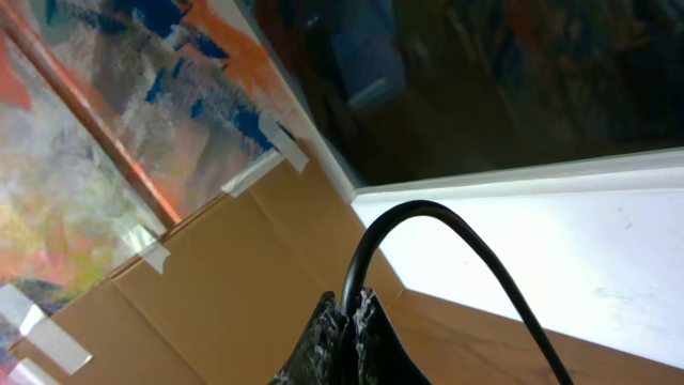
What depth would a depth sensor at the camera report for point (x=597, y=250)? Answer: 534 mm
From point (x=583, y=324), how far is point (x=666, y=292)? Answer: 193 mm
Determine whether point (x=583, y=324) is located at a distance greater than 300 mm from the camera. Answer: yes
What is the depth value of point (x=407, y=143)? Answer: 861 mm
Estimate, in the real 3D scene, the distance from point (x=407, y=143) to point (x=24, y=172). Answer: 923 mm
